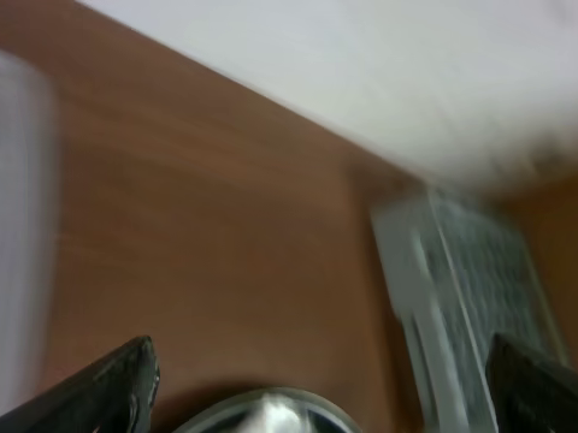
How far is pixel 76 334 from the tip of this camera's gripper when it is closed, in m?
0.247

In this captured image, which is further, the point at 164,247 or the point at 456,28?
the point at 456,28

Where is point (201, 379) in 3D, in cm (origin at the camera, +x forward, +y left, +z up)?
(33.1, 7.2, -13.6)

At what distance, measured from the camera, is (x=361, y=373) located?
1.536 feet

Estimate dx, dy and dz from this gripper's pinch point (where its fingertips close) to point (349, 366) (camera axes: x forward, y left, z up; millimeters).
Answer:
(363, -65, -144)

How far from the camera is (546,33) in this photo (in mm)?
463

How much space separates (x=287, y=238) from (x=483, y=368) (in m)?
0.306

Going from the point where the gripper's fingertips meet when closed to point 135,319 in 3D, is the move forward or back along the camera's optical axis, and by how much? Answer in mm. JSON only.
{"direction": "forward", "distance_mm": 218}

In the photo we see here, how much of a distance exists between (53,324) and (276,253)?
8.77 inches

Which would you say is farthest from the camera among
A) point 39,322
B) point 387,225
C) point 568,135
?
point 568,135

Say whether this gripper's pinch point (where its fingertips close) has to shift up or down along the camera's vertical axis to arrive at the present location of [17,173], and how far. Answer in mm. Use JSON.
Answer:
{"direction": "up", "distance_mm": 64}

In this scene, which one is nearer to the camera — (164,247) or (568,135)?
(164,247)

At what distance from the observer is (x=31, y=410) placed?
0.064 m

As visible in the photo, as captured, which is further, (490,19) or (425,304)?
(425,304)

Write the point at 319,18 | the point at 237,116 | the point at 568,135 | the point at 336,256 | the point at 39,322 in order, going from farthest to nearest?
the point at 568,135 > the point at 336,256 > the point at 237,116 > the point at 319,18 > the point at 39,322

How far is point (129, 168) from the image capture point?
1.166 feet

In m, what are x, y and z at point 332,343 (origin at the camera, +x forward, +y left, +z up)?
(0.452, -0.052, -0.148)

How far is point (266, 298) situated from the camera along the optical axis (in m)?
0.409

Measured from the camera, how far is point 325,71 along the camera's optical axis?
49.4 cm

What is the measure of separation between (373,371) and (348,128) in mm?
360

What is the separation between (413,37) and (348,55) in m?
0.080

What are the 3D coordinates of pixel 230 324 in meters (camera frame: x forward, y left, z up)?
(0.369, 0.053, -0.100)

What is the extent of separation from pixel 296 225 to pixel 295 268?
0.057 meters

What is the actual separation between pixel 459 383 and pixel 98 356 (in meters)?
0.425

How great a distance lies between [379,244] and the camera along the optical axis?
0.605 meters

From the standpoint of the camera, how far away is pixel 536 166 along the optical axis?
841 millimetres

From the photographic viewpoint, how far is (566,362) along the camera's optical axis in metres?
0.800
